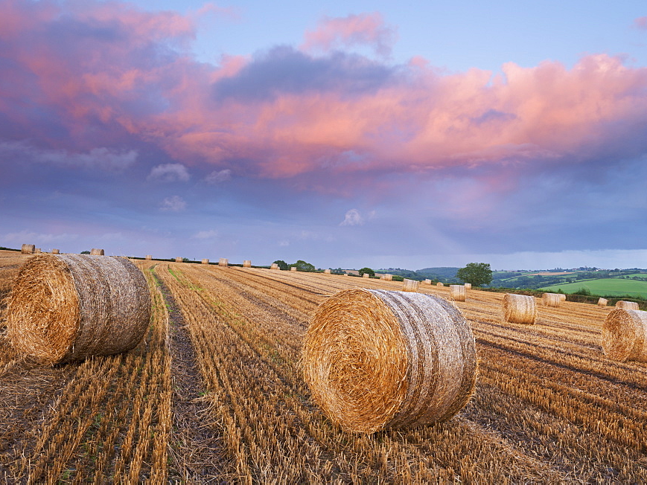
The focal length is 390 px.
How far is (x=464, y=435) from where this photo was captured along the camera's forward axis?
4460mm

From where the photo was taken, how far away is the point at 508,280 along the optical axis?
73.6 m

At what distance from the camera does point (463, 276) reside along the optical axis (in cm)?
6458

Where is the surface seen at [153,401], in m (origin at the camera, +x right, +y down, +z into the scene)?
(-2.17, 2.05, 5.14)

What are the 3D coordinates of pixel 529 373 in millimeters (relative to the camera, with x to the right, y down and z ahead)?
(3773, 2410, 6997)

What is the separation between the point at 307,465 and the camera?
12.5 feet

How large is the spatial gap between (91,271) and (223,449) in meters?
4.75

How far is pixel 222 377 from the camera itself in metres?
6.21

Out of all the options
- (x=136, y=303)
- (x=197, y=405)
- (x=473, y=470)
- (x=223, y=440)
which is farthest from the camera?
(x=136, y=303)

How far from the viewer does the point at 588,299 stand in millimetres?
29321

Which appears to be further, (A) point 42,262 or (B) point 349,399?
(A) point 42,262

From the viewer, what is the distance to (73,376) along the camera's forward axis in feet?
20.4

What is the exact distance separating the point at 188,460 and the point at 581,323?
653 inches

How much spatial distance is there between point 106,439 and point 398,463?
9.69ft

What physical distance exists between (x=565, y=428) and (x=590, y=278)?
197 feet

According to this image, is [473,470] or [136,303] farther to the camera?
[136,303]

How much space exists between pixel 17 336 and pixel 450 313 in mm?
7650

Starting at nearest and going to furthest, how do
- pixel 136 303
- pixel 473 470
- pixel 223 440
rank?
pixel 473 470 < pixel 223 440 < pixel 136 303

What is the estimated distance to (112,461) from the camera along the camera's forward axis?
378 centimetres

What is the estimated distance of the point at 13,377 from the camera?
19.9ft

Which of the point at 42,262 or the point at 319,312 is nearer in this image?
the point at 319,312

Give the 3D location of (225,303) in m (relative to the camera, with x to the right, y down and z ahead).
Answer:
(-3.45, 2.18, 14.15)

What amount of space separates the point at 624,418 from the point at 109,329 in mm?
7977
